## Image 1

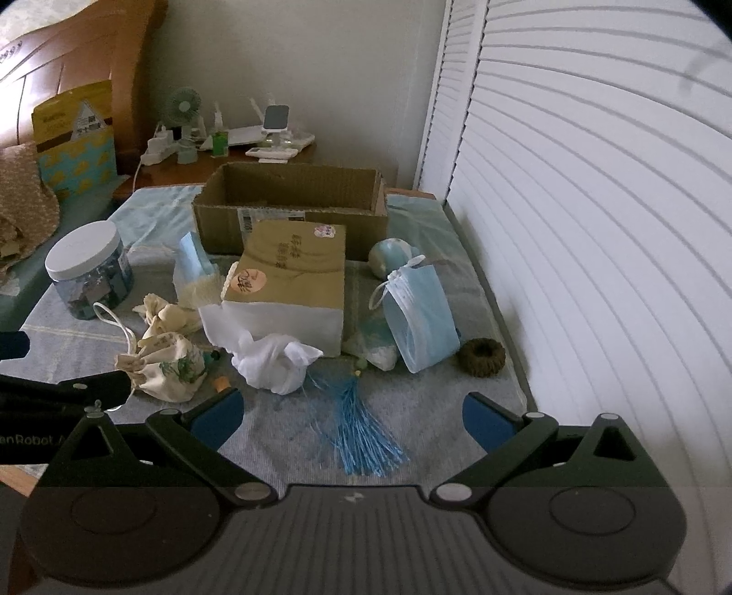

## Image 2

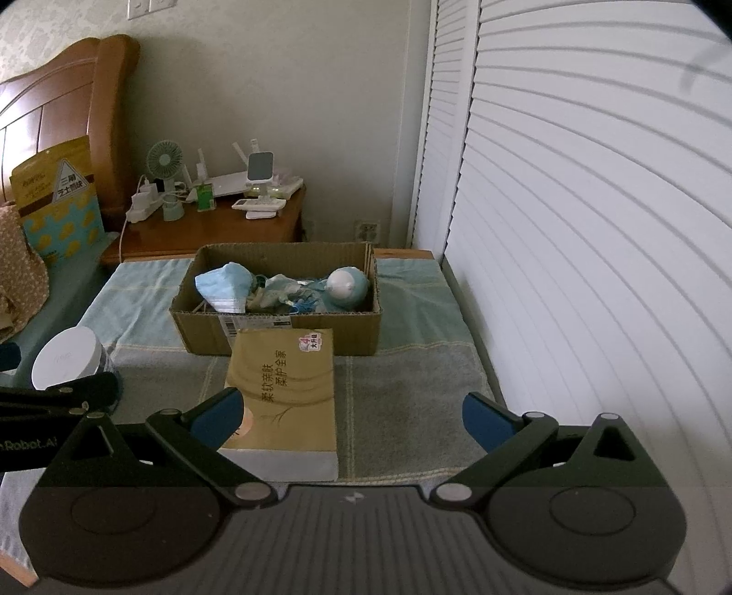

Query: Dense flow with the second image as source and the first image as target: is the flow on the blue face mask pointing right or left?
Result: Right.
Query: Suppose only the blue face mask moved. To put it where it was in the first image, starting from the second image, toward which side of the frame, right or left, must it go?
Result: Right.
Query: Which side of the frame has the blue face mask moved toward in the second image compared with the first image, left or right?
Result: Left.
